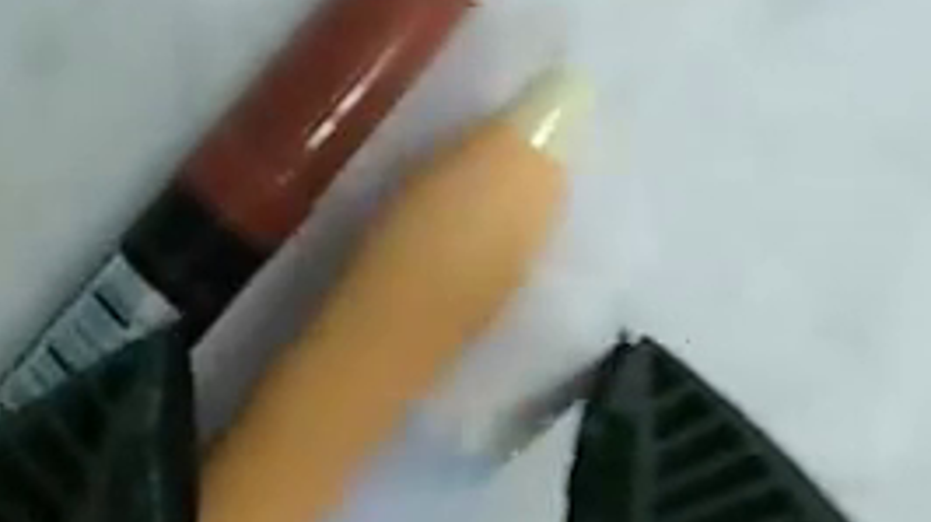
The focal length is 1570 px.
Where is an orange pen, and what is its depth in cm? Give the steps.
Location: (460, 236)
Edge pixels: (254, 398), (359, 474)
Size in the image = √((359 - 254)² + (474 - 398)²) = 130 px
Real size ≈ 1.1 cm
Distance from the camera = focal length · real size / size in the image = 1570 · 1.1 / 130 = 13.3 cm
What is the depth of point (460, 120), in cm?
13.0
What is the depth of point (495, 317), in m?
0.132
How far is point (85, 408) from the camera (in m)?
0.120
